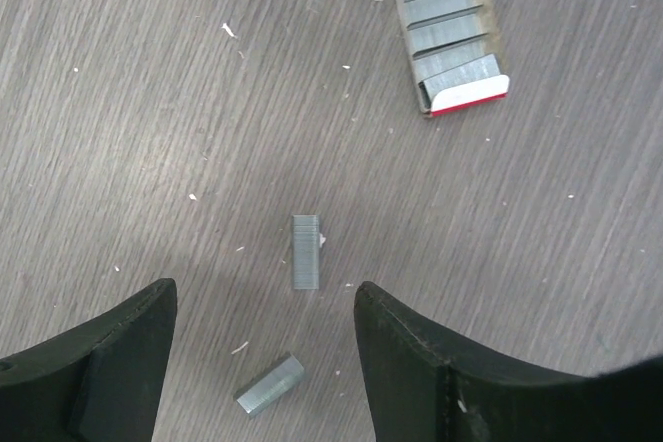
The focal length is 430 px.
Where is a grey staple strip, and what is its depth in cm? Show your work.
Pixel: (283, 374)
Edge pixels: (243, 406), (299, 363)
Size in pixels = √((299 − 243)² + (406 − 363)²) = 71 px
Real size ≈ 3.5 cm
Distance = focal length × real size ÷ size in pixels = 430 × 3.5 ÷ 71 = 21.2 cm
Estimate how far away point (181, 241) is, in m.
0.206
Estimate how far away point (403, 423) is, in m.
0.096
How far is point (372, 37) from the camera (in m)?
0.203
